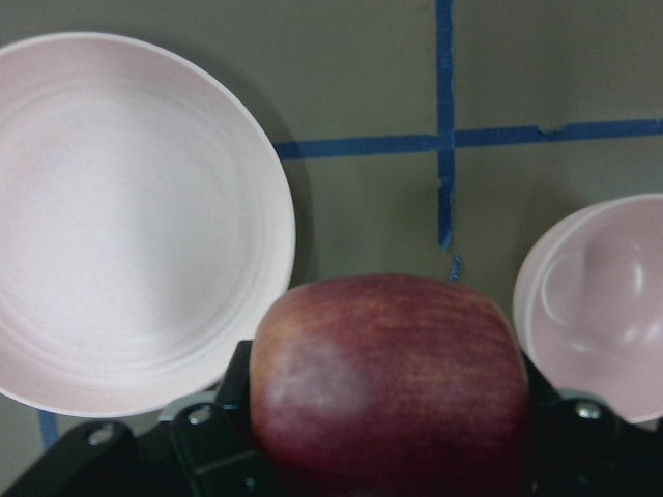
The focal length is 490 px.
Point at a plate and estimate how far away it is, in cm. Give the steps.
Pixel: (128, 217)
Edges: (147, 44), (147, 411)
Apparent size = 411 - 44 = 367 px
True size ≈ 19.2 cm
Distance = focal length × true size / apparent size = 490 × 19.2 / 367 = 25.6 cm
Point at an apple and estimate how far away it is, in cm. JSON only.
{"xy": [390, 377], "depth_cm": 11.3}
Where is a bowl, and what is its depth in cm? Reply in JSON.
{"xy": [601, 307], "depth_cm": 30.2}
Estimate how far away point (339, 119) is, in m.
0.27
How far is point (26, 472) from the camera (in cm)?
9.0
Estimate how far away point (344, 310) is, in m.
0.12
